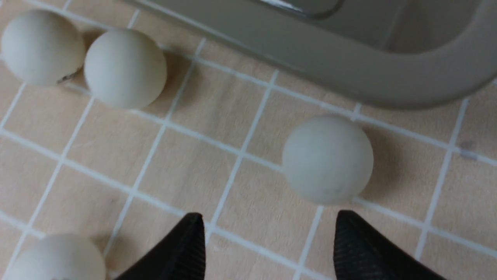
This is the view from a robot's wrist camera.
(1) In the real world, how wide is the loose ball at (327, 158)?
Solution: Roughly 0.039 m.
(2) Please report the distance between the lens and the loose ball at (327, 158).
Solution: Roughly 0.143 m.
